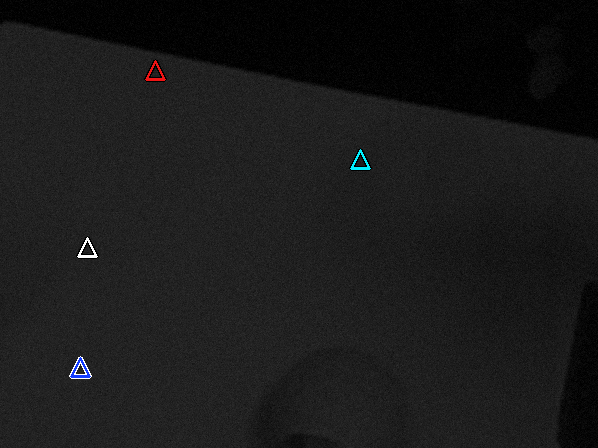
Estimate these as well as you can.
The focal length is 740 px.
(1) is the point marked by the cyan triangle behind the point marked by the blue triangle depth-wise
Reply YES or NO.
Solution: YES
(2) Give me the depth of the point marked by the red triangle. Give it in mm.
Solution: ~551 millimeters
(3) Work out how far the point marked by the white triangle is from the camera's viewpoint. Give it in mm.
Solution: ~354 millimeters
